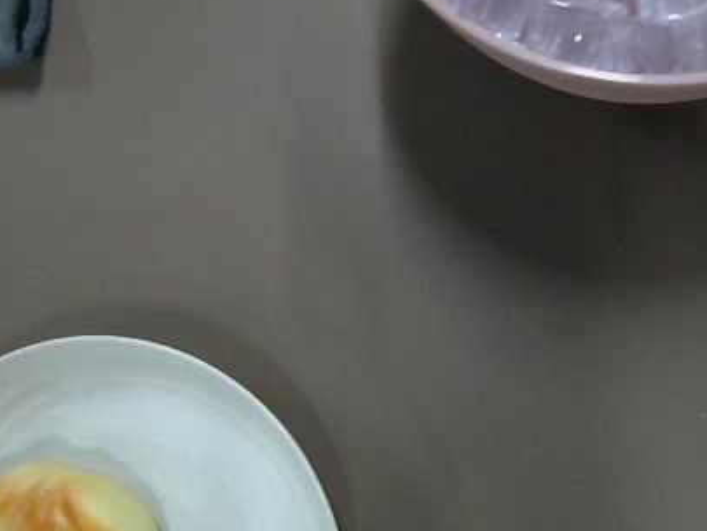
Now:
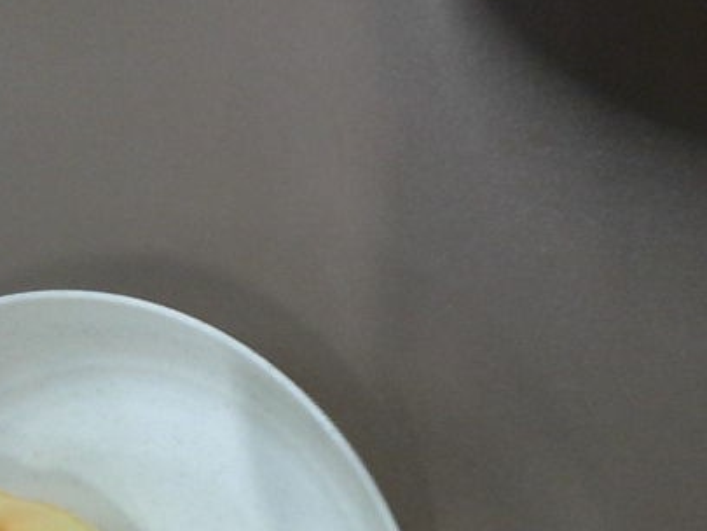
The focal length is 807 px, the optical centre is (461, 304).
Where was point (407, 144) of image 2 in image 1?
[347, 246]
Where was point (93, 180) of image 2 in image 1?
[129, 250]
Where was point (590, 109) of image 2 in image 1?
[466, 235]
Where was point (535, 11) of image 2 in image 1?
[434, 166]
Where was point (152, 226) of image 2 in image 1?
[171, 285]
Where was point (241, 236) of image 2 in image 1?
[233, 298]
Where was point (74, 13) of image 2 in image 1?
[117, 128]
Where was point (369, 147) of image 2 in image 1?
[321, 246]
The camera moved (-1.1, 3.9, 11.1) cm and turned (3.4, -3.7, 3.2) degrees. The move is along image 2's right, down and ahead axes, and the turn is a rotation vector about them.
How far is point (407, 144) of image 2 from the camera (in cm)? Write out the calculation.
In image 1: (347, 246)
Lens distortion: small
With the camera's turn undone = (347, 246) rotated by (-3.4, 3.7, -3.2) degrees = (398, 299)
Shift in y = 299 - 144 = 155 px
Pixels from centre = 299 - 304 = -5 px
Depth = (focal length * move down - pixels from centre * move ahead) / shift = (807 * 3.9 - (-5) * 11.1) / 155 = (3147.3 - (-55.5)) / 155 = 3202.8 / 155 = 20.7 cm
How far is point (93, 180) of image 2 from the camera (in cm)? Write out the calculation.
In image 1: (129, 250)
Lens distortion: small
With the camera's turn undone = (129, 250) rotated by (-3.4, 3.7, -3.2) degrees = (188, 315)
Shift in y = 315 - 180 = 135 px
Pixels from centre = 315 - 304 = 11 px
Depth = (focal length * move down - pixels from centre * move ahead) / shift = (807 * 3.9 - 11 * 11.1) / 135 = (3147.3 - 122.1) / 135 = 3025.2 / 135 = 22.4 cm
